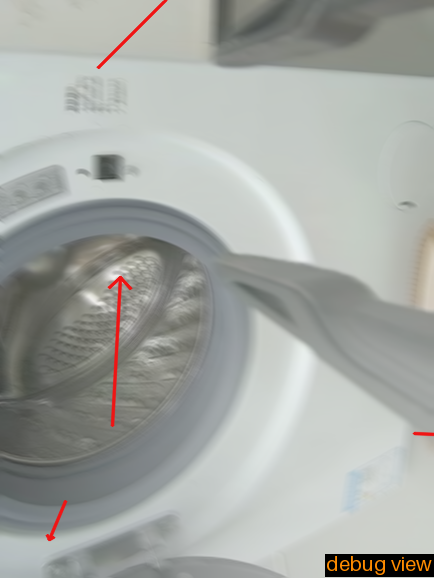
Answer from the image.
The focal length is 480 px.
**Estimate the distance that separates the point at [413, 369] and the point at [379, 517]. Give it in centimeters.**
Straight line: 97.7 cm.

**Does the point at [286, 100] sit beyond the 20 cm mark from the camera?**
Yep.

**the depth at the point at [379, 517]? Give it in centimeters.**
That's 93.9 cm.

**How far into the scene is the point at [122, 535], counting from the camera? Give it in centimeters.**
Somewhere near 58.6 cm.

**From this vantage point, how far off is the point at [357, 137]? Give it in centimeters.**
53.6 cm.

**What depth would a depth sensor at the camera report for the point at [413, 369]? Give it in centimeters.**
I'd estimate 7.2 cm.

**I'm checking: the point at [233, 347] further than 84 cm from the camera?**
Nope.

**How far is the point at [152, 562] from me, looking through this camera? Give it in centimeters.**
The depth is 57.5 cm.

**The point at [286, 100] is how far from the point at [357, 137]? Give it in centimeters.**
~11.6 cm

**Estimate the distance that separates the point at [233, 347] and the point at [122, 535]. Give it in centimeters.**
23.2 cm or so.

